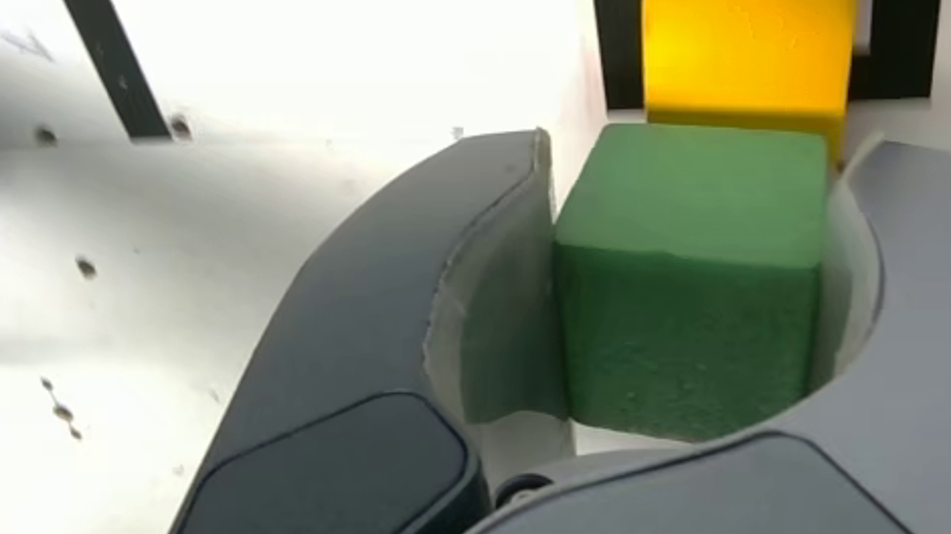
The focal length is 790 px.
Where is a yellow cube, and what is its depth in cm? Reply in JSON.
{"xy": [747, 9], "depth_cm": 14.9}
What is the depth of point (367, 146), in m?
0.285
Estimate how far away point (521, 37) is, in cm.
25.0
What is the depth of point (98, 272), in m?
0.353
